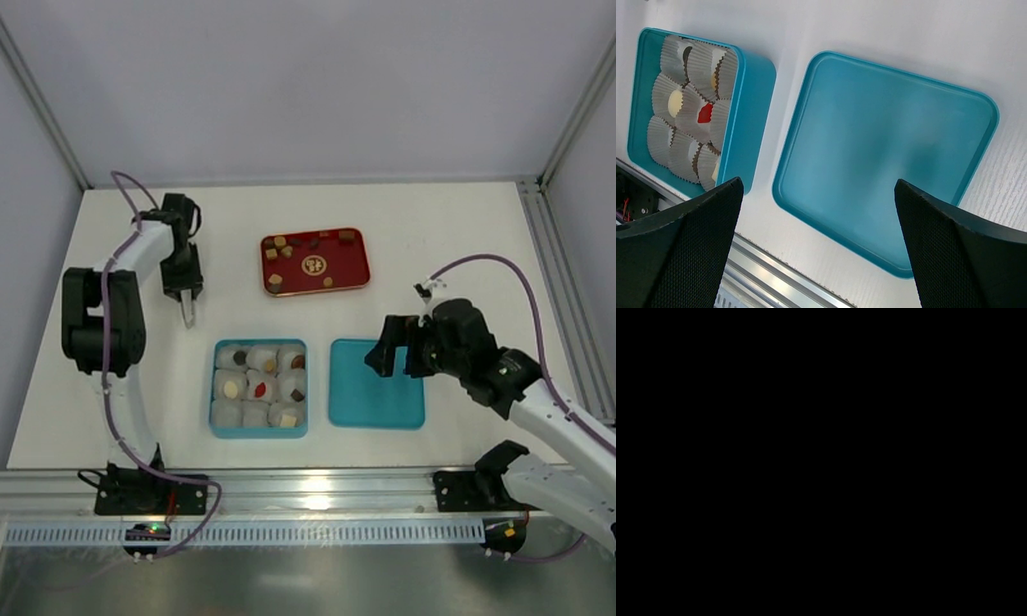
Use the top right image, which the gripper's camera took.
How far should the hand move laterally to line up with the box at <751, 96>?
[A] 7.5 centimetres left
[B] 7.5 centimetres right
A
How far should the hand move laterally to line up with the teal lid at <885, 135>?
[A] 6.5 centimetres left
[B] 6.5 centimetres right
B
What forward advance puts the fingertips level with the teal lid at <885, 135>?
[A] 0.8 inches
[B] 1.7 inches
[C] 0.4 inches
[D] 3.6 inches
D
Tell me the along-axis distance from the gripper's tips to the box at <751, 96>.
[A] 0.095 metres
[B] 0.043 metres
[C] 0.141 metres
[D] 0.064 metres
C
